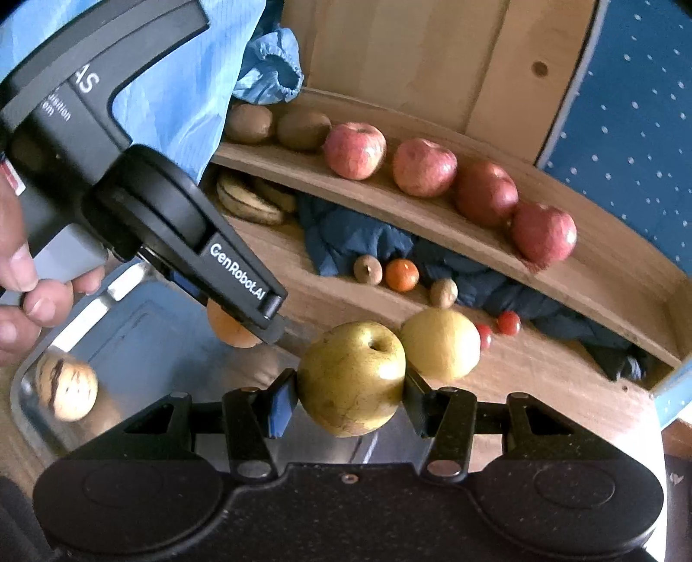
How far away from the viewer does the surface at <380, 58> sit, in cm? 30.3 cm
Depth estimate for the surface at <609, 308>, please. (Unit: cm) 27.2 cm
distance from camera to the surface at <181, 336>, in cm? 23.1 cm
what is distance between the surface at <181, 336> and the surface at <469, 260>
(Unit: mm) 269 mm
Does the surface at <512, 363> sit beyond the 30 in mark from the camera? No
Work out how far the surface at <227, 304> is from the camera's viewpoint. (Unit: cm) 10.8 cm
